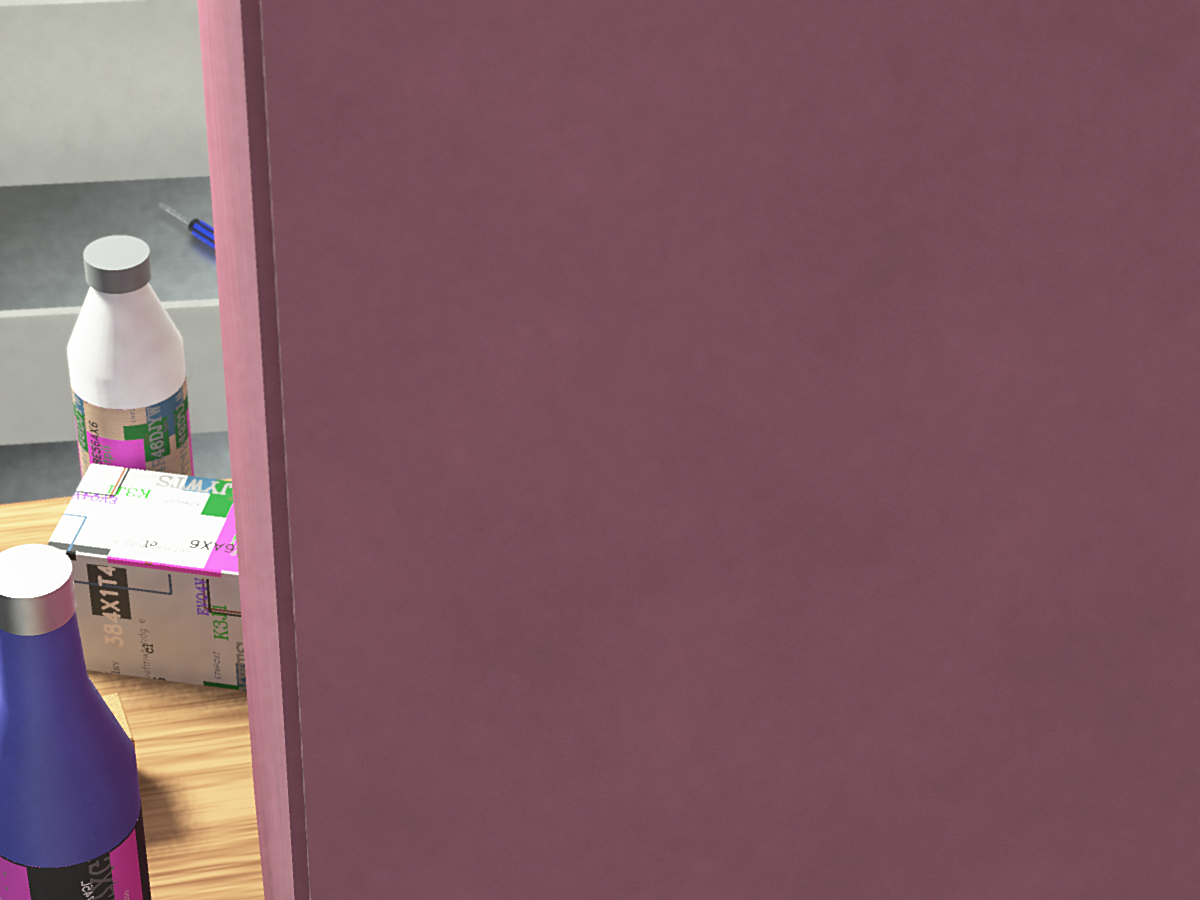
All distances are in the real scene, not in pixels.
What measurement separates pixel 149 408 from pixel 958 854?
0.662m

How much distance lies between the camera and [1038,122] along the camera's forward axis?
503mm

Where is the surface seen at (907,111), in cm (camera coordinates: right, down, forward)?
(5.9, -6.5, 49.6)

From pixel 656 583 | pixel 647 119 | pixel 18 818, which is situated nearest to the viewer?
pixel 647 119

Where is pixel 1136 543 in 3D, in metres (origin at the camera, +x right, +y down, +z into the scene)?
(0.120, 0.021, 0.574)

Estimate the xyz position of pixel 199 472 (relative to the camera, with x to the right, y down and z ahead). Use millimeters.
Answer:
(-394, 22, 2535)

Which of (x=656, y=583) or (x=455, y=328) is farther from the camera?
(x=656, y=583)

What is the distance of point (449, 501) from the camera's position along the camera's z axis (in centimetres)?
53.3

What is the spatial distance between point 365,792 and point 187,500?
637 mm

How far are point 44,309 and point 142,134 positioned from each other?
89.3 centimetres

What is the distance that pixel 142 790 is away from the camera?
45.00 inches

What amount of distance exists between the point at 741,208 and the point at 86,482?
0.755 meters

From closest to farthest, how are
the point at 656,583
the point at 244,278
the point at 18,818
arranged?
the point at 656,583 < the point at 244,278 < the point at 18,818

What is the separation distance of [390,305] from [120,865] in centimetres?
51.5

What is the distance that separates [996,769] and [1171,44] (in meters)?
0.191

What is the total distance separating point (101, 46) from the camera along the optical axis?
325.8cm

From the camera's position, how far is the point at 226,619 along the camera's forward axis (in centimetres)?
117.2

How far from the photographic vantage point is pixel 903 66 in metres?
0.490

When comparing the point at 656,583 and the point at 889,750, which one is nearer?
the point at 656,583

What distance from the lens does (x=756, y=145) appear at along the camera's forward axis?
49.5 cm

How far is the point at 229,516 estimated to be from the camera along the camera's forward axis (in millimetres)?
1188

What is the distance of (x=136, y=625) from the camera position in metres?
1.184

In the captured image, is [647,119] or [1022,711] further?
[1022,711]
